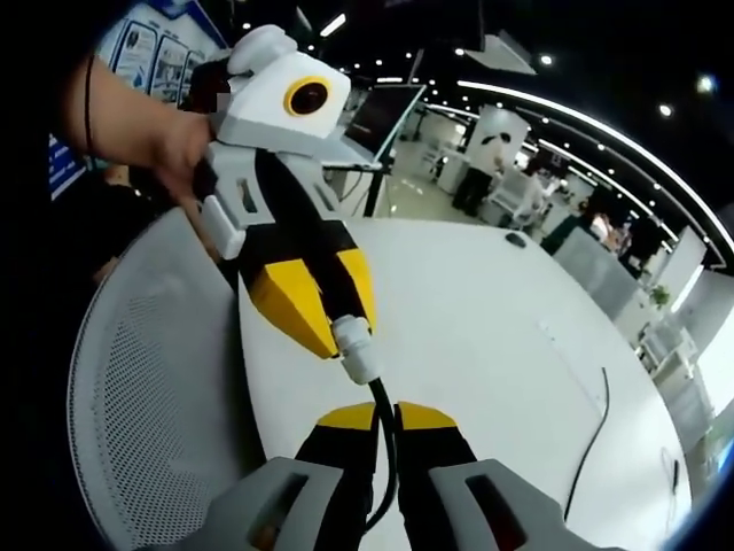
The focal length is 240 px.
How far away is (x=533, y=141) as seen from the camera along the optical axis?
411.4 cm

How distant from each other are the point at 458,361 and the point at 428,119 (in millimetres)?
5878

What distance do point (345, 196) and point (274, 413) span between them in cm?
203.6

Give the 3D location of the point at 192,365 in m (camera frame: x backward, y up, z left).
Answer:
(-0.201, -0.089, 0.207)

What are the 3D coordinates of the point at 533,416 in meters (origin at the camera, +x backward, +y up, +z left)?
(-0.296, -0.214, -0.256)

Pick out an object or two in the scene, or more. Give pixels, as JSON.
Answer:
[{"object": "cable gland", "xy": [354, 343]}, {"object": "thin black cable", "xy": [388, 443]}]

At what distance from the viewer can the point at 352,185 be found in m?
1.99

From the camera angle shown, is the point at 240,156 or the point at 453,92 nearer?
the point at 240,156

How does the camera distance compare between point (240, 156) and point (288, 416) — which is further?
point (288, 416)

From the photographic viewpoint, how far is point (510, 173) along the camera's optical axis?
2.52 m

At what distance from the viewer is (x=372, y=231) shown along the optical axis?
0.60 meters

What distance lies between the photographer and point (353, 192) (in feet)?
6.62

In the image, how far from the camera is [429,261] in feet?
1.84

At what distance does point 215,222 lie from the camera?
9.9 centimetres

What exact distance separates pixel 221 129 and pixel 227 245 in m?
0.07

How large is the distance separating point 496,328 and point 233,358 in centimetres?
45.9

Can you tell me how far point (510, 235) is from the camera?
34.94 inches

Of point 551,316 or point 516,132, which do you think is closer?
point 551,316
